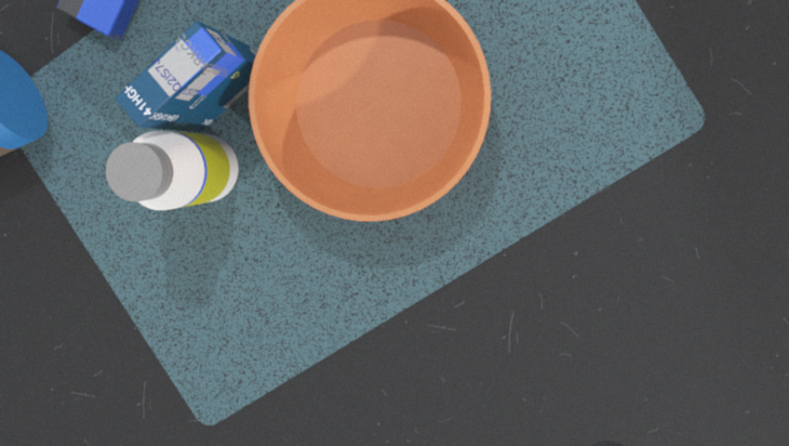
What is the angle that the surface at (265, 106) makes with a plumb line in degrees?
~11°

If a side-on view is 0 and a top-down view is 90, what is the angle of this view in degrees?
~81°

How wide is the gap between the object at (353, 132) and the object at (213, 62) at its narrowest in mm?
~4 millimeters

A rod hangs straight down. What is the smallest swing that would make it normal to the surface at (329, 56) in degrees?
~0°

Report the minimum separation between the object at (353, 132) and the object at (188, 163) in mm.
~29 millimeters

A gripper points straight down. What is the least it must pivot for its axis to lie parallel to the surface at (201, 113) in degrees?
~0°

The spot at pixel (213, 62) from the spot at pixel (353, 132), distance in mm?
~102 millimeters

